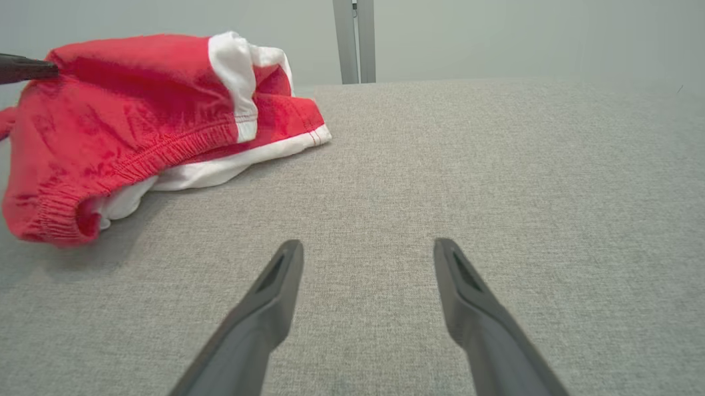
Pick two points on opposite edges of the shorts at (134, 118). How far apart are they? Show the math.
Actual size ≈ 20.4 cm
Edges: (9, 171), (285, 55)
Apparent size = √((285 − 9)² + (171 − 55)²) = 299 px
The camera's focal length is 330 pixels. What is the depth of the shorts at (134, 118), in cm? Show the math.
Depth = focal length × actual size / apparent size = 330 × 20.4 / 299 = 22.5 cm
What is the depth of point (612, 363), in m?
0.153
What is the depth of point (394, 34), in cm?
65.2
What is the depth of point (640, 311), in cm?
16.8
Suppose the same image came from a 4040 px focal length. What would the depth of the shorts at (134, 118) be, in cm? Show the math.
Depth = focal length × actual size / apparent size = 4040 × 20.4 / 299 = 275.6 cm
